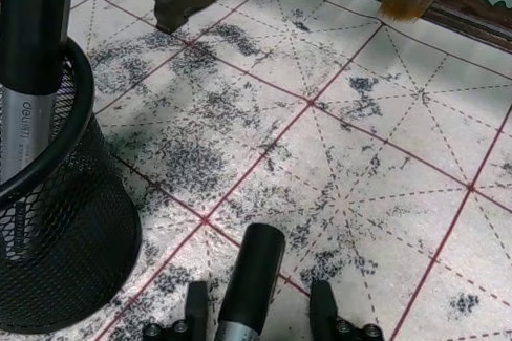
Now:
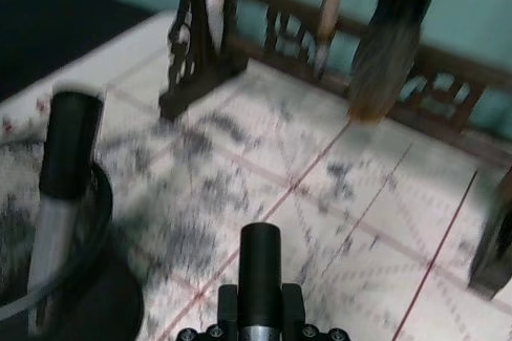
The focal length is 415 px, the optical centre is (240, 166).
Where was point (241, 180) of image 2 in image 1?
[251, 96]
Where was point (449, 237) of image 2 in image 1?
[492, 156]
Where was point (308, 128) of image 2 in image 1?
[328, 40]
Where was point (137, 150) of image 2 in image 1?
[131, 64]
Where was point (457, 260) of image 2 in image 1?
[502, 182]
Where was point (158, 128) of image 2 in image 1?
[155, 40]
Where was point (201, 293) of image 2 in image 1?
[207, 218]
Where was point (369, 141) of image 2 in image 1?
[399, 51]
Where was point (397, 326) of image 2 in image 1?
[432, 254]
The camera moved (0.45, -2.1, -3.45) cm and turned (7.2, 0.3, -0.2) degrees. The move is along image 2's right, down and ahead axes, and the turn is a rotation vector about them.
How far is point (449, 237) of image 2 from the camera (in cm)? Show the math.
Same point in image 1: (492, 156)
Lens distortion: small
Corrected for the turn = (492, 156) rotated by (-7.2, -0.3, 0.2) degrees = (490, 209)
Parallax in x = 490 - 449 = 41 px
Pixels from centre = 490 - 240 = 250 px
Depth = (focal length * move right - pixels from centre * move ahead) / parallax = (415 * 0.45 - 250 * (-3.45)) / 41 = (186.75 - (-862.5)) / 41 = 1049.25 / 41 = 25.6 cm
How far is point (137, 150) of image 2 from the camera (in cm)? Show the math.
Same point in image 1: (131, 64)
Lens distortion: small
Corrected for the turn = (131, 64) rotated by (-7.2, -0.3, 0.2) degrees = (131, 117)
Parallax in y = 117 - 150 = -33 px
Pixels from centre = 117 - 166 = -49 px
Depth = (focal length * move down - pixels from centre * move ahead) / parallax = (415 * (-2.1) - (-49) * (-3.45)) / (-33) = (-871.5 - 169.05) / (-33) = -1040.55 / (-33) = 31.5 cm
